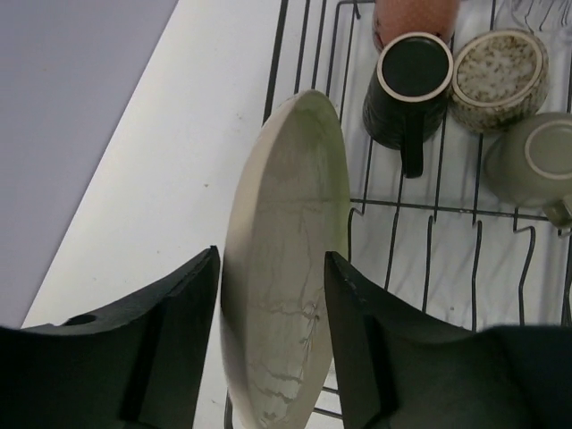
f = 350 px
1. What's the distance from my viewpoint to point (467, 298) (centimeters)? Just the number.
30.1
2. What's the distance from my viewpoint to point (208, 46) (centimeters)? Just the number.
39.4
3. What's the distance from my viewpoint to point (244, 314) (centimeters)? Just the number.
12.1
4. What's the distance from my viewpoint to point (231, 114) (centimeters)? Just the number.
37.9
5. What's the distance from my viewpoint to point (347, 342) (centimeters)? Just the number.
10.0
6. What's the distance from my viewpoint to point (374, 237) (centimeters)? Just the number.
32.5
